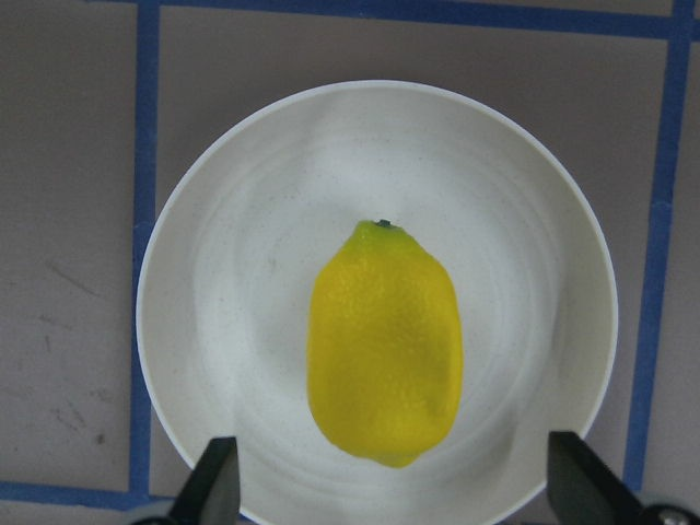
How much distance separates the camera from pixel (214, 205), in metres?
Around 0.217 metres
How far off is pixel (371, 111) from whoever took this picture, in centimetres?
Around 20.8 centimetres
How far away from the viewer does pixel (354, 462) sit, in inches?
Around 9.3 inches
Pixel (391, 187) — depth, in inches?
Around 8.8 inches
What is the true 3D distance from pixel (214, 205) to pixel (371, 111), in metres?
Around 0.077 metres
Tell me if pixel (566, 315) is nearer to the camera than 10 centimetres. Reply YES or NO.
NO
